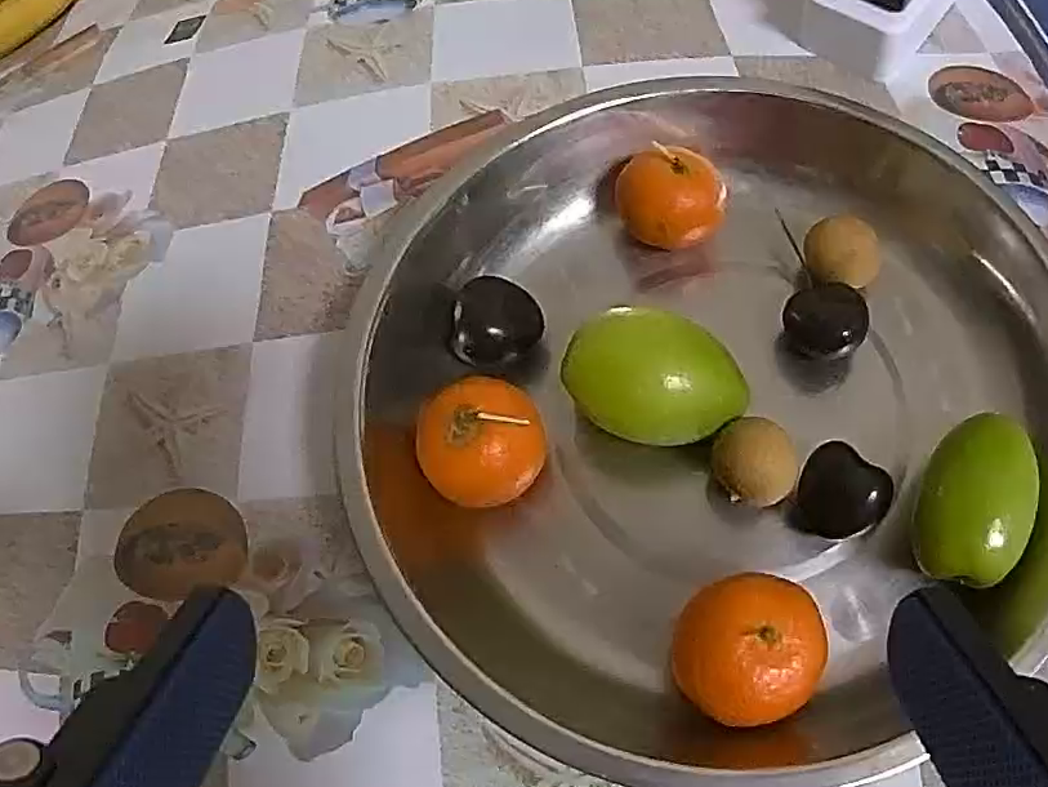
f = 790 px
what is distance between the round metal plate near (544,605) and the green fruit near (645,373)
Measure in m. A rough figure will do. 0.07
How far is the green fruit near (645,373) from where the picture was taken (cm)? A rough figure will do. 22
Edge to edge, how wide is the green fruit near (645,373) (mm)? 38
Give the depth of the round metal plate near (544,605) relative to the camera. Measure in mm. 222
